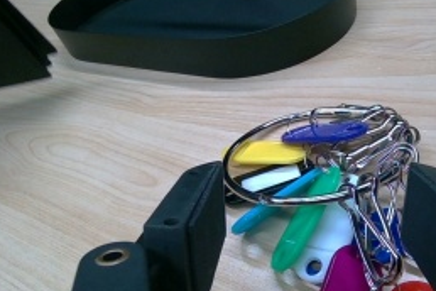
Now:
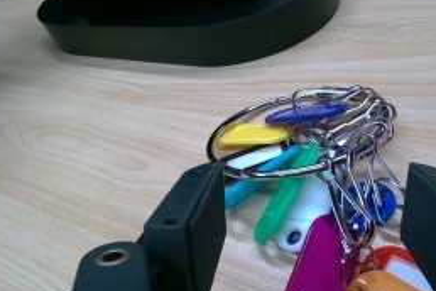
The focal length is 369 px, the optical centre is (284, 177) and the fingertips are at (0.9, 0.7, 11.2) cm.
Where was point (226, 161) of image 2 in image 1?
[242, 180]
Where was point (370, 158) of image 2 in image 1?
[394, 185]
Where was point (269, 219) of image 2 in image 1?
[288, 247]
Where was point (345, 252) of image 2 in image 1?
[371, 290]
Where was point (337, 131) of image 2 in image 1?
[357, 154]
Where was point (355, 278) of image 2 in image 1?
out of view
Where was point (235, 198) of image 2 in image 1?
[252, 222]
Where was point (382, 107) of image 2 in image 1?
[406, 130]
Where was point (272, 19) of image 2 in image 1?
[289, 30]
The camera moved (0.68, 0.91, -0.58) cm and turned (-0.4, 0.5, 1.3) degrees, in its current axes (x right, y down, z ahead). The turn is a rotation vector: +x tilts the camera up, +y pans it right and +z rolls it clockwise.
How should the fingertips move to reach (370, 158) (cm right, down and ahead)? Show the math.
Same point in image 1: (394, 185)
Lens distortion: small
With the camera's turn undone = (394, 185) rotated by (0.4, -0.5, -1.3) degrees = (391, 180)
Disparity in y = 180 - 158 = 22 px
Pixels from centre = 180 - 177 = 3 px
Depth = (focal length · move down - pixels from centre · move ahead) / disparity = (369 · 0.91 - 3 · (-0.58)) / 22 = (335.79 - (-1.74)) / 22 = 337.53 / 22 = 15.3 cm
Right of the camera = (x - centre x) · depth / focal length = (370 - 284) · 15.3 / 369 = 3.6 cm
Down from the camera = (y - centre y) · depth / focal length = (158 - 177) · 15.3 / 369 = -0.8 cm
From the fingertips = (right, down, depth) - fingertips = (3.6, -0.8, 15.3) - (0.9, 0.7, 11.2) = (2.7, -1.5, 4.1) cm
Between the fingers? no
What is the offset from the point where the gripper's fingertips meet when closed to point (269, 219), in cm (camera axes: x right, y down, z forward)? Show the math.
Same point in image 1: (288, 247)
Lens distortion: small
With the camera's turn undone = (288, 247) rotated by (0.4, -0.5, -1.3) degrees = (286, 244)
Disparity in y = 244 - 219 = 25 px
Pixels from centre = 244 - 177 = 67 px
Depth = (focal length · move down - pixels from centre · move ahead) / disparity = (369 · 0.91 - 67 · (-0.58)) / 25 = (335.79 - (-38.86)) / 25 = 374.65 / 25 = 15.0 cm
Right of the camera = (x - centre x) · depth / focal length = (269 - 284) · 15.0 / 369 = -0.6 cm
Down from the camera = (y - centre y) · depth / focal length = (219 - 177) · 15.0 / 369 = 1.7 cm
From the fingertips = (right, down, depth) - fingertips = (-0.6, 1.7, 15.0) - (0.9, 0.7, 11.2) = (-1.5, 1.0, 3.8) cm
Between the fingers? no
